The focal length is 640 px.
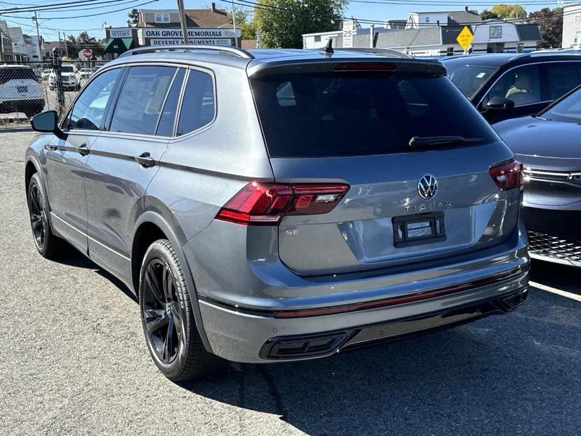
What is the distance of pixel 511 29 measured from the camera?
2532 inches

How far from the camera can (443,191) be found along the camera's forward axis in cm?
317

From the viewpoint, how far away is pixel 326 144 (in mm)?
3051

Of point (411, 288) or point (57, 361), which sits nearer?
point (411, 288)

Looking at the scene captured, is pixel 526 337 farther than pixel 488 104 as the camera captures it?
No

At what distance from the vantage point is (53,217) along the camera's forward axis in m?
5.51

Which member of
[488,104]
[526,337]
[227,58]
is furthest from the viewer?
[488,104]

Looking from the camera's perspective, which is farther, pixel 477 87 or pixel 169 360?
pixel 477 87

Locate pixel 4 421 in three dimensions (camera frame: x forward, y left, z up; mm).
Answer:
(3312, 1472, -1046)

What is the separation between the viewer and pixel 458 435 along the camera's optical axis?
3.11 m

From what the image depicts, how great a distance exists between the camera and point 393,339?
313 cm

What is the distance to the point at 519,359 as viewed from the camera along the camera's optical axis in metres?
3.91

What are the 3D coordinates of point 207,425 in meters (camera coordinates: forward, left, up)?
(3.24, 0.42, -1.05)

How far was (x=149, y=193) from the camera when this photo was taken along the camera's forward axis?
3.59m

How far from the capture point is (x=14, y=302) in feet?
16.5

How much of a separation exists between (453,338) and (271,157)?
80.4 inches

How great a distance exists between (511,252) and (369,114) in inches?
42.4

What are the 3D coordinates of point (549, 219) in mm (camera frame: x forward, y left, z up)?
(4918, -1978, -12)

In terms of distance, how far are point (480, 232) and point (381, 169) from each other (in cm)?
72

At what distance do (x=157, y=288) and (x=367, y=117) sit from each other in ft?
5.03

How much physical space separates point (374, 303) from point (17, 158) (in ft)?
40.3

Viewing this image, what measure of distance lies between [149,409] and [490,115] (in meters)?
5.86

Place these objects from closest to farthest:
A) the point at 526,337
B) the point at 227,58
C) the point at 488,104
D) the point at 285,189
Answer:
the point at 285,189 → the point at 227,58 → the point at 526,337 → the point at 488,104
